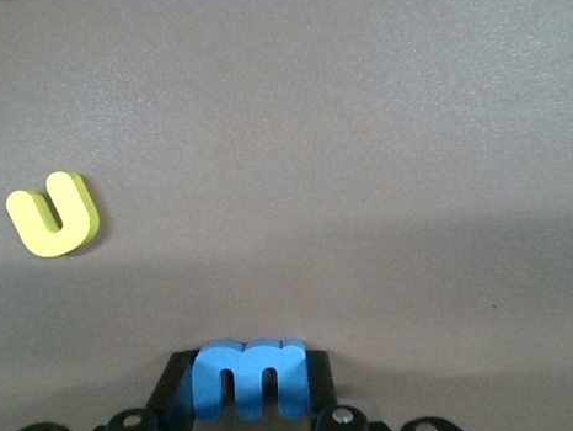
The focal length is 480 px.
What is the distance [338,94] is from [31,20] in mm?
103

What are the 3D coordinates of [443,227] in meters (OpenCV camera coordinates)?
(0.050, 0.004, 0.153)

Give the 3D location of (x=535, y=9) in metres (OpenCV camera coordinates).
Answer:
(0.078, -0.065, 0.147)

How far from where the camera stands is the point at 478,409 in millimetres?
158

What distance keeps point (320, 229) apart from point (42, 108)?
9.9cm

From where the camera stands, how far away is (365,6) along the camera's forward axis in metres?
0.148

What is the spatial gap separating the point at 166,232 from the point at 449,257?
9.2 cm

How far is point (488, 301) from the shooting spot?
0.155m

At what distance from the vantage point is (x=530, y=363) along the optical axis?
6.17 inches

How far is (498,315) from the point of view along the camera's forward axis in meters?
0.156

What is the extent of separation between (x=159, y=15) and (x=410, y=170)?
0.310 ft

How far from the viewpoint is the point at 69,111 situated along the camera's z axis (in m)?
0.153

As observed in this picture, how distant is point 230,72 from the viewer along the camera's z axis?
0.495 ft

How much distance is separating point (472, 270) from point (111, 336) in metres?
0.121

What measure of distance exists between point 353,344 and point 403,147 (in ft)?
0.217

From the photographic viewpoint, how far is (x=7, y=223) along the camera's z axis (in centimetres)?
15.7

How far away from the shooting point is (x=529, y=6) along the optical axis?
0.147 m

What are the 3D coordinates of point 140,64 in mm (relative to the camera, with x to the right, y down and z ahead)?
(-47, -49, 151)
